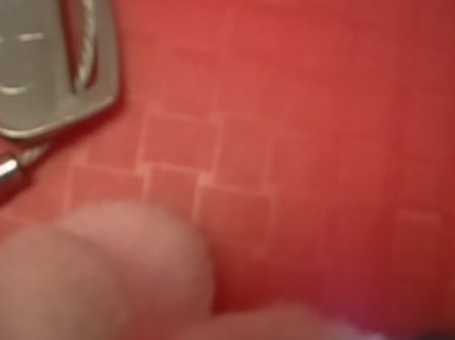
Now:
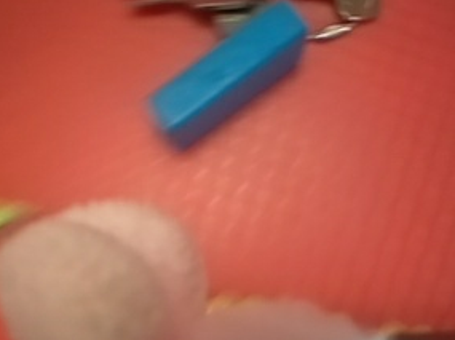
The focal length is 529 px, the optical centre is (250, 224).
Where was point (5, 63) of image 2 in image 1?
out of view
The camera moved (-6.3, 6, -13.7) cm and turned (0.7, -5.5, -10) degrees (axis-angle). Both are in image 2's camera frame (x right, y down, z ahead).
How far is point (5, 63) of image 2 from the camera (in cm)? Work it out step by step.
Match in image 1: out of view, so can't triangulate
Depth by eye ≈ 20.1 cm
